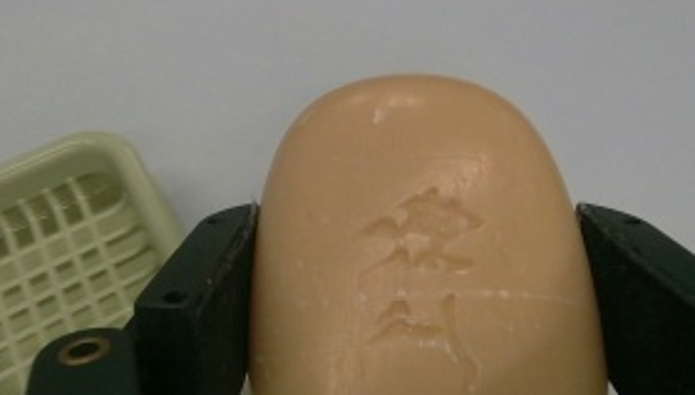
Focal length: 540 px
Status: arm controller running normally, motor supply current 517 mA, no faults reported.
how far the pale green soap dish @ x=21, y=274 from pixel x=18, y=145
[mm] 75 mm
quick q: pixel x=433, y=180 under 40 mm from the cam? no
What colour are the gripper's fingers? The gripper's fingers are black.
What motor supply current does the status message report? 517 mA
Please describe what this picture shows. A smooth, orange-tan, rounded object with worn markings pressed into it sits between two black gripper fingers, with part of a pale green plastic grid-bottomed container to the left on a plain greyish surface.
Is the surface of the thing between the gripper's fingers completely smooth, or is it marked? It is marked, with worn indentations and a faint line across it.
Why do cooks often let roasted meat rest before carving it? Resting helps the meat keep more of its juices when it is cut.
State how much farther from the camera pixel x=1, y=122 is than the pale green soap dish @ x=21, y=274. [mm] 56 mm
